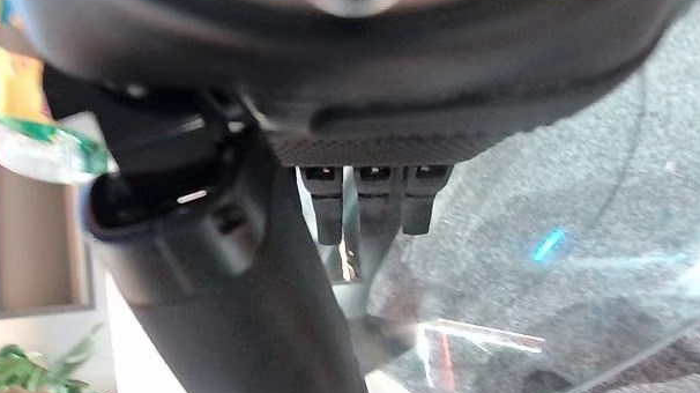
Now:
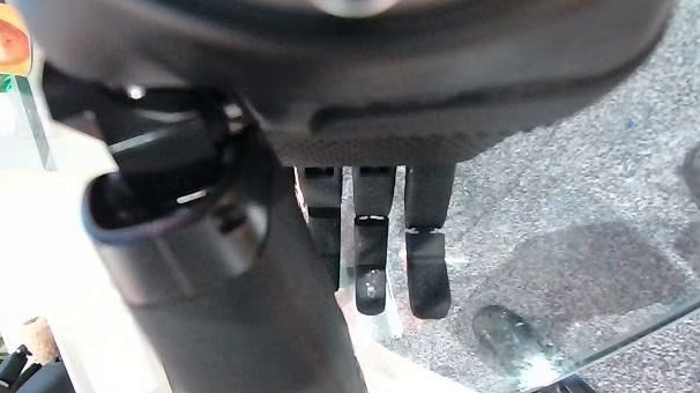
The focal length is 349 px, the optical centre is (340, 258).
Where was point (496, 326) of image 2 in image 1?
[543, 389]
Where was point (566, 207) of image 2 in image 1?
[610, 278]
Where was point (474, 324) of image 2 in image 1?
[524, 388]
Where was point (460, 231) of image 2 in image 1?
[507, 294]
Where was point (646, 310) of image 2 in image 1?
[695, 382]
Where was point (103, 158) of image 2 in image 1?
hidden
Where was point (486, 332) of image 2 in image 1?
out of view
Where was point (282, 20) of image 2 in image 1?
on the gripper
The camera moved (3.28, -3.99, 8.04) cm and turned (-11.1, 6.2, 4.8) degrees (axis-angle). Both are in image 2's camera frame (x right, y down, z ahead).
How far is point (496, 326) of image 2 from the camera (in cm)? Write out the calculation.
Match in image 1: (543, 389)
Lens distortion: small
With the camera's turn undone = (543, 389) rotated by (11.1, -6.2, -4.8) degrees = (494, 298)
Disparity in y = 298 - 326 = -28 px
Pixels from centre = 298 - 258 = 40 px
Depth = (focal length * move down - pixels from centre * move ahead) / disparity = (349 * (-3.99) - 40 * 8.04) / (-28) = (-1392.51 - 321.6) / (-28) = -1714.11 / (-28) = 61.2 cm
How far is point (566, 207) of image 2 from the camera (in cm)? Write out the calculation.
Match in image 1: (610, 278)
Lens distortion: small
With the camera's turn undone = (610, 278) rotated by (11.1, -6.2, -4.8) degrees = (555, 191)
Disparity in y = 191 - 207 = -16 px
Pixels from centre = 191 - 258 = -67 px
Depth = (focal length * move down - pixels from centre * move ahead) / disparity = (349 * (-3.99) - (-67) * 8.04) / (-16) = (-1392.51 - (-538.68)) / (-16) = -853.83 / (-16) = 53.4 cm
